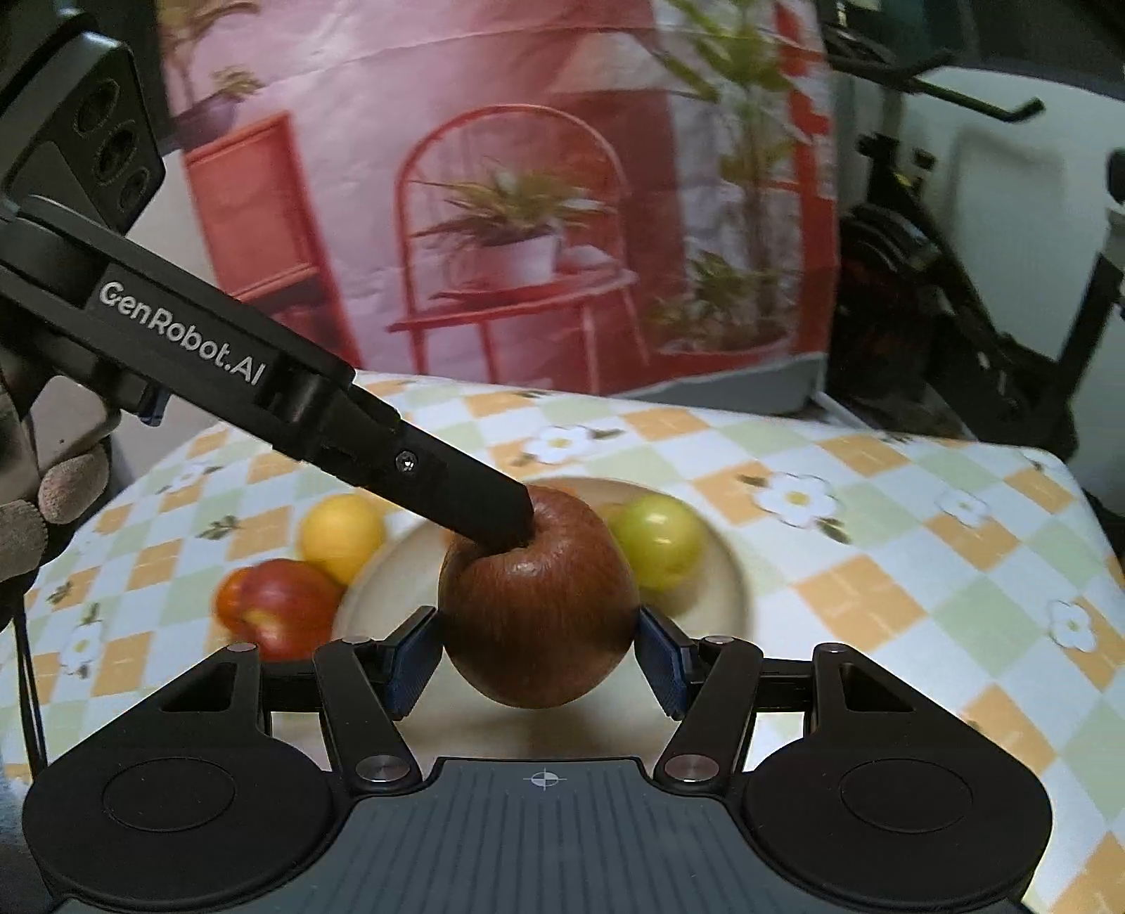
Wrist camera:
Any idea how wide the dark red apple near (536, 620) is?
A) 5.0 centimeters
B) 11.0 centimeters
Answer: A
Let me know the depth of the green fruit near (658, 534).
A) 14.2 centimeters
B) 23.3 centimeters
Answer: B
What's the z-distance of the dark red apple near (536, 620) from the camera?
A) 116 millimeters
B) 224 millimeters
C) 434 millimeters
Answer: A
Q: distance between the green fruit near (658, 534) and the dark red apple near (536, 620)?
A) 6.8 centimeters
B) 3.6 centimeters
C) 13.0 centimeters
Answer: C
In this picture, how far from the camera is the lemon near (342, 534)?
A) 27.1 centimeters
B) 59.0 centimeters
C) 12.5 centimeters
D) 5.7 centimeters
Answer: A
